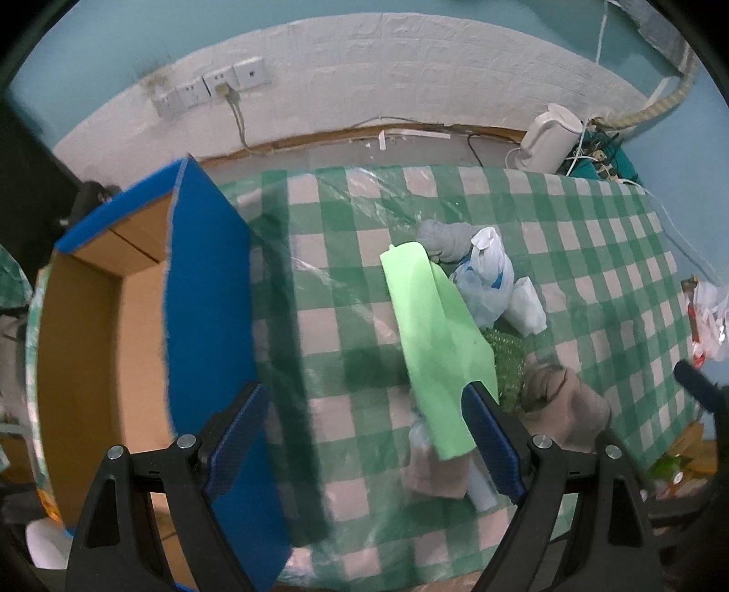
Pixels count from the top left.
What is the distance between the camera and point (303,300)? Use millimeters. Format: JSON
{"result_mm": 223}
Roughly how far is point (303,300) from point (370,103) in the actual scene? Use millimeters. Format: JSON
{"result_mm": 704}
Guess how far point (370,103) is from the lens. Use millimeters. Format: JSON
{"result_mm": 635}
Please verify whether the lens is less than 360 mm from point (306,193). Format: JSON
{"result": true}
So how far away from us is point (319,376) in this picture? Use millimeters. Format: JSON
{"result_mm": 208}
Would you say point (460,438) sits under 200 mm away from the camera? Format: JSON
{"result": true}
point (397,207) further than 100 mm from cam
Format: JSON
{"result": true}
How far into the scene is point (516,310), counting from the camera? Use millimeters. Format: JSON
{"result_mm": 221}
